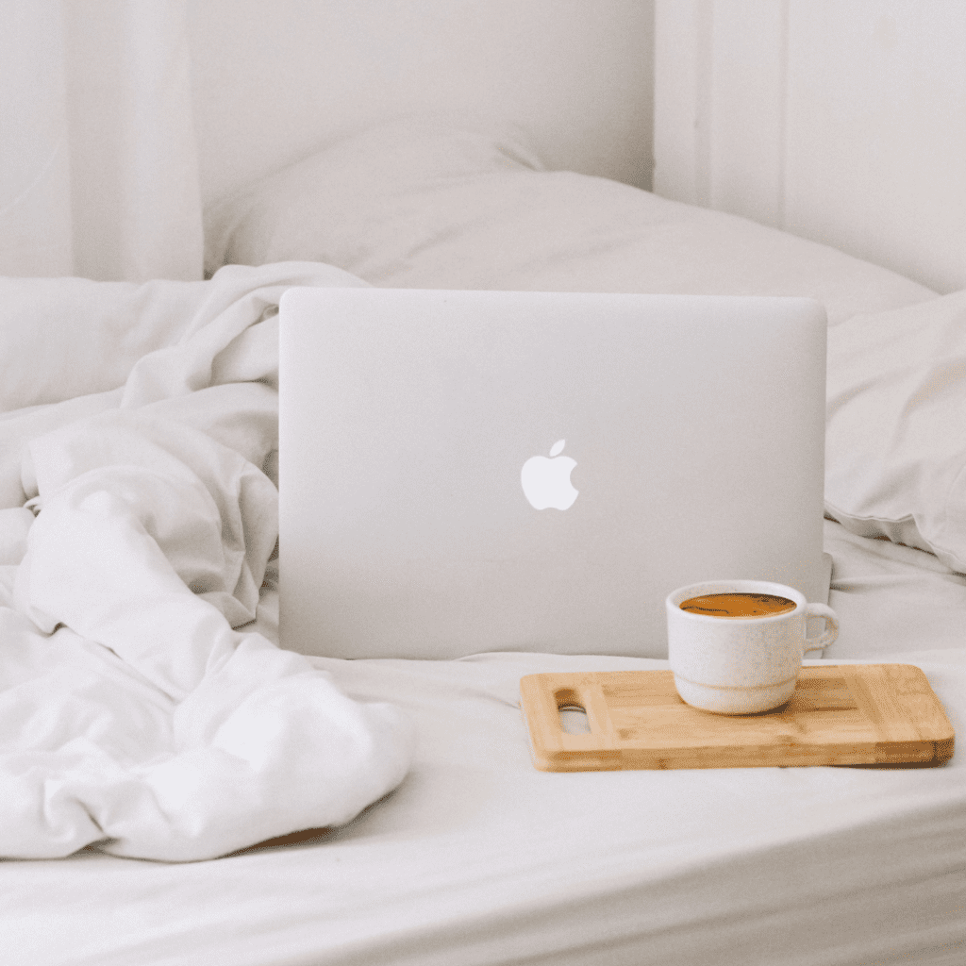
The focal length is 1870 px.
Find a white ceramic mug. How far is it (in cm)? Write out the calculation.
Position in the image: (741, 648)
Opposite edges: (671, 661), (837, 631)
Apparent size = sqrt((837 - 671)**2 + (661 - 631)**2) = 169 px
Real size ~ 10.0 cm
Depth = focal length * real size / apparent size = 1870 * 10.0 / 169 = 110.7 cm
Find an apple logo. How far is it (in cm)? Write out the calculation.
Position in the image: (549, 480)
Opposite edges: (545, 509), (555, 442)
Apparent size = sqrt((555 - 545)**2 + (509 - 442)**2) = 68 px
Real size ~ 4.4 cm
Depth = focal length * real size / apparent size = 1870 * 4.4 / 68 = 121.0 cm
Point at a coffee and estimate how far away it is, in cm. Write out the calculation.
Position in the image: (738, 605)
Opposite edges: (679, 605), (794, 605)
Apparent size = 794 - 679 = 115 px
Real size ~ 7.0 cm
Depth = focal length * real size / apparent size = 1870 * 7.0 / 115 = 113.8 cm
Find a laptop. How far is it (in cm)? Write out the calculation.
Position in the image: (538, 466)
Opposite edges: (279, 492), (820, 435)
Apparent size = sqrt((820 - 279)**2 + (492 - 435)**2) = 544 px
Real size ~ 35.7 cm
Depth = focal length * real size / apparent size = 1870 * 35.7 / 544 = 122.7 cm
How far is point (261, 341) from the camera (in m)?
1.664
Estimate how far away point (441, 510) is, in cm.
122.8
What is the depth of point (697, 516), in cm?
123.2
